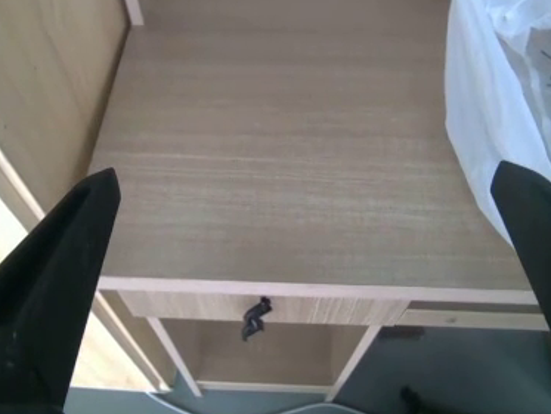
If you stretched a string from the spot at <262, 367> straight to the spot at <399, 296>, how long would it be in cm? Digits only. 58.1
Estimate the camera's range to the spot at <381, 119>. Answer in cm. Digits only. 50.2
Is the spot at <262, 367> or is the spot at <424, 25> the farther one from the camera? spot at <262, 367>
